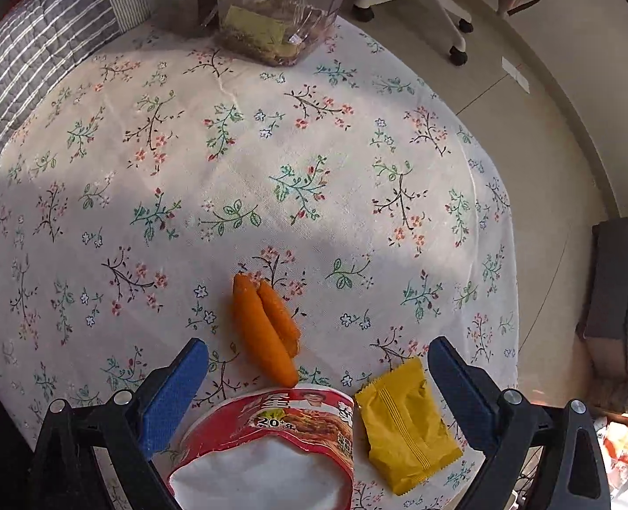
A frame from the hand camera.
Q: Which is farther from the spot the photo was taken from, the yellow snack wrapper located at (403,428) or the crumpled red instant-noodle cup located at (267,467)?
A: Of the yellow snack wrapper located at (403,428) and the crumpled red instant-noodle cup located at (267,467), the camera is farther from the yellow snack wrapper.
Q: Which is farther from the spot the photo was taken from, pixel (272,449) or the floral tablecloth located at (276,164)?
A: Of pixel (272,449) and the floral tablecloth located at (276,164), the camera is farther from the floral tablecloth located at (276,164).
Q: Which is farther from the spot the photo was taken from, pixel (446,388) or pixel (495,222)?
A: Of pixel (446,388) and pixel (495,222), the camera is farther from pixel (495,222).
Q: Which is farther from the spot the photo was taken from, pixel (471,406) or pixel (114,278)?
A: Of pixel (471,406) and pixel (114,278), the camera is farther from pixel (114,278).
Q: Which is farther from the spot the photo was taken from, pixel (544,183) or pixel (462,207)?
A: Of pixel (544,183) and pixel (462,207), the camera is farther from pixel (544,183).
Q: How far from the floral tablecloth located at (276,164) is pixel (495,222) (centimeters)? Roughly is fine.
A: The vector from pixel (495,222) to the floral tablecloth located at (276,164) has a length of 22 centimeters.
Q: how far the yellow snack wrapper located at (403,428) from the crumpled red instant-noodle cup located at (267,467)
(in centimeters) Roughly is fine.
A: The segment joining the yellow snack wrapper located at (403,428) and the crumpled red instant-noodle cup located at (267,467) has a length of 14 centimeters.
